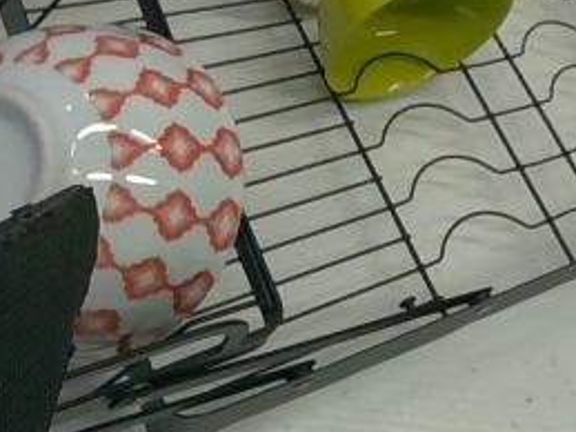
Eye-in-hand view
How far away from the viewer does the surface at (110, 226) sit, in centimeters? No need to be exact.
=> 25
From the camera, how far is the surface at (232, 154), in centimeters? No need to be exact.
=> 28
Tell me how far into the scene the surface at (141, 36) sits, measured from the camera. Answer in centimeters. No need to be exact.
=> 29
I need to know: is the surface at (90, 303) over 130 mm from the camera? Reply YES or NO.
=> YES.
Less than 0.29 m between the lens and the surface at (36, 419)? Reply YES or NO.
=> YES.
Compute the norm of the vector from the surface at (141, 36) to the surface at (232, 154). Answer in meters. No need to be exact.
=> 0.05
